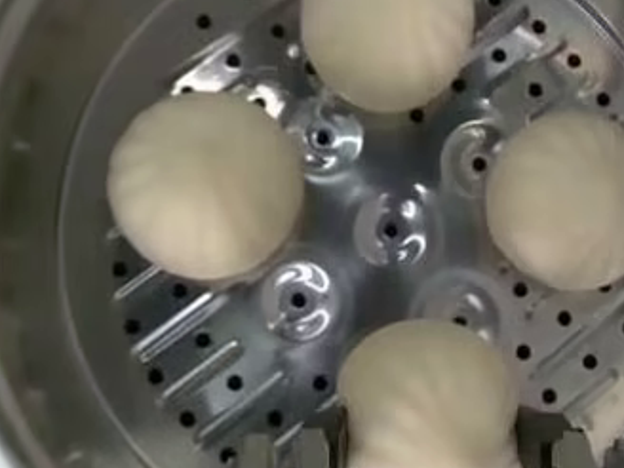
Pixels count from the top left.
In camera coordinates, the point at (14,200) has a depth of 24.8 centimeters.
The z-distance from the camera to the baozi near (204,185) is 23.3 centimeters.
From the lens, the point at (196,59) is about 29.2 centimeters away.
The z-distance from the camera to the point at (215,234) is 23.7 centimeters.
